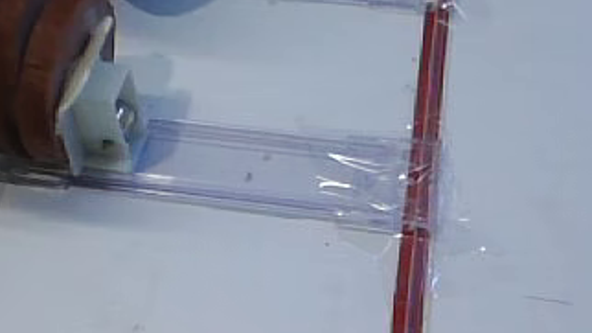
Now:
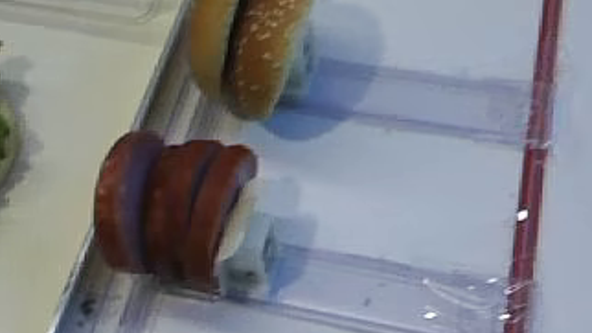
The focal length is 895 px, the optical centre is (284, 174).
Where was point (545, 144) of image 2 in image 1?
[447, 4]
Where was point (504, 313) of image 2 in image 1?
[406, 177]
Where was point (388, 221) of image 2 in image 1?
[274, 92]
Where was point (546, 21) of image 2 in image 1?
out of view
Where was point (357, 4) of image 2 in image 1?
out of view
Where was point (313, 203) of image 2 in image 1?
[187, 78]
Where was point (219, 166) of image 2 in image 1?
[59, 2]
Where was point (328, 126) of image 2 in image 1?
out of view
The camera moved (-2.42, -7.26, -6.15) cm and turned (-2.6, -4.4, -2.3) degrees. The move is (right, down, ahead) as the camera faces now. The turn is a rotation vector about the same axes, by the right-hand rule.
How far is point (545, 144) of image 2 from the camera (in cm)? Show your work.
In image 1: (447, 4)
Lens distortion: small
With the camera's turn undone = (447, 4) rotated by (2.6, 4.4, 2.3) degrees = (529, -34)
Shift in y = -34 - 144 = -178 px
Pixels from centre = -34 - 174 = -208 px
Depth = (focal length * move down - pixels from centre * move ahead) / shift = (895 * (-7.26) - (-208) * (-6.15)) / (-178) = (-6497.7 - 1279.2) / (-178) = -7776.9 / (-178) = 43.7 cm
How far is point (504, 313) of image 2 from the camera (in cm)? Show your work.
In image 1: (406, 177)
Lens distortion: small
With the camera's turn undone = (406, 177) rotated by (2.6, 4.4, 2.3) degrees = (478, 142)
Shift in y = 142 - 313 = -171 px
Pixels from centre = 142 - 174 = -32 px
Depth = (focal length * move down - pixels from centre * move ahead) / shift = (895 * (-7.26) - (-32) * (-6.15)) / (-171) = (-6497.7 - 196.8) / (-171) = -6694.5 / (-171) = 39.1 cm
